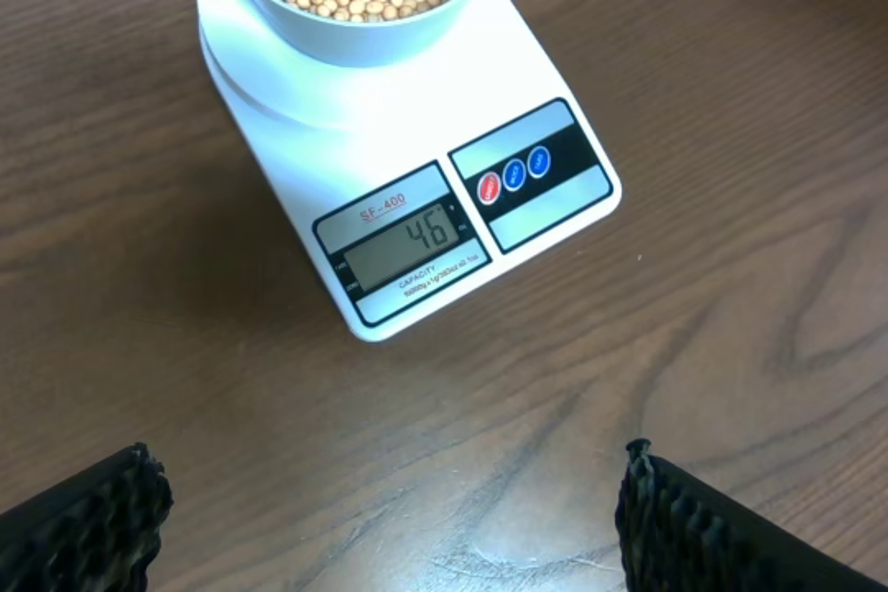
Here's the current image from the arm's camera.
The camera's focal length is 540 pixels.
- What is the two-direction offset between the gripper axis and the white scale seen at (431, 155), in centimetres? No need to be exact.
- Aligning the claw with the white scale seen at (431, 155) in the gripper's own frame takes 2 centimetres to the right and 2 centimetres up.
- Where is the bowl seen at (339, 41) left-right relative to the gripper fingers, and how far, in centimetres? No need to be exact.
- I'd say 2 centimetres to the left.
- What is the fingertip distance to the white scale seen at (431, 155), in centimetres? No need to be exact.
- Around 19 centimetres to the white scale seen at (431, 155).
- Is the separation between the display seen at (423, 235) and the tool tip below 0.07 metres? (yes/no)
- No
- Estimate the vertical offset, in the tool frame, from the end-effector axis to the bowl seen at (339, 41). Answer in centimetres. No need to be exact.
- In the gripper frame, the vertical correction needed to align with the bowl seen at (339, 41) is 7 centimetres up.
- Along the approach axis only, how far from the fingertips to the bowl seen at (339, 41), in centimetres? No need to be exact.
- Still 16 centimetres.
